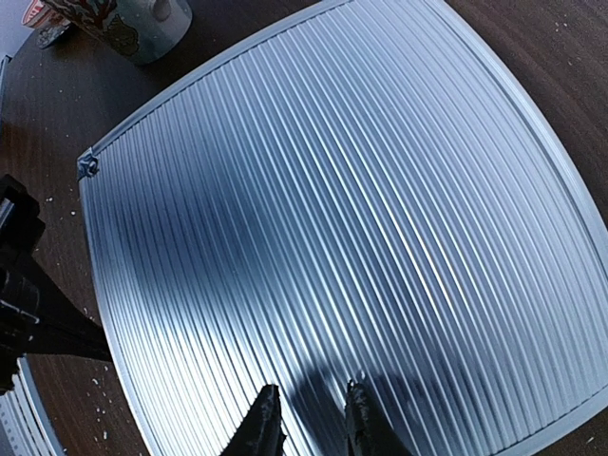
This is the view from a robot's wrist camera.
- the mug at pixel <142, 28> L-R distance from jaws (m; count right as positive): -0.131
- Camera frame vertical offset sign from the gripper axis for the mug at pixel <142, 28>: up
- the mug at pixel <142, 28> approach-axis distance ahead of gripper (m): 0.177
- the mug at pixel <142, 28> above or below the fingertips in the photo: above
